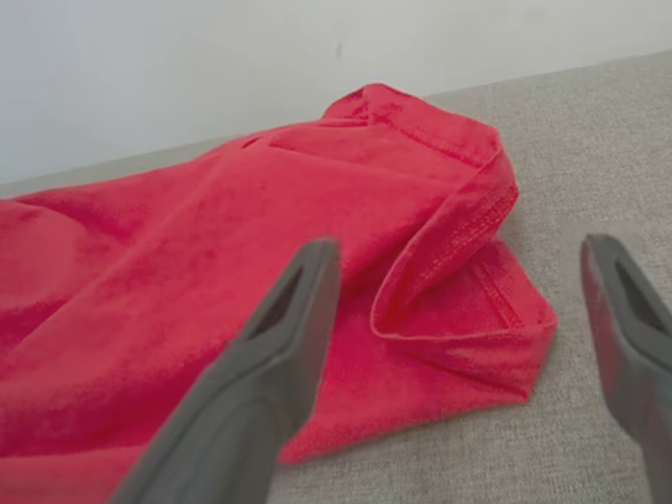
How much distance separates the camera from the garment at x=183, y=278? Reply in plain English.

The estimated depth of the garment at x=183, y=278 from the camera is 22.9 cm.

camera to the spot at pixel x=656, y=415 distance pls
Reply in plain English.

The spot at pixel x=656, y=415 has a depth from the camera of 7.0 cm.

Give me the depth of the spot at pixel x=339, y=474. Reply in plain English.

The spot at pixel x=339, y=474 has a depth from the camera of 18.9 cm.

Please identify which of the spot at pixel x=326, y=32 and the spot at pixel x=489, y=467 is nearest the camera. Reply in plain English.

Measured from the camera, the closer of the spot at pixel x=326, y=32 and the spot at pixel x=489, y=467 is the spot at pixel x=489, y=467.

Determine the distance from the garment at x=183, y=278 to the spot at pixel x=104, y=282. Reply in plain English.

Taking depth into account, the garment at x=183, y=278 and the spot at pixel x=104, y=282 are 2.6 cm apart.

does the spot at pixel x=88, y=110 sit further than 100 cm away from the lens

nope

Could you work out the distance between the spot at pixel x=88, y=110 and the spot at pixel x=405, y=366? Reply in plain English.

The distance separating the spot at pixel x=88, y=110 and the spot at pixel x=405, y=366 is roughly 57.3 cm.

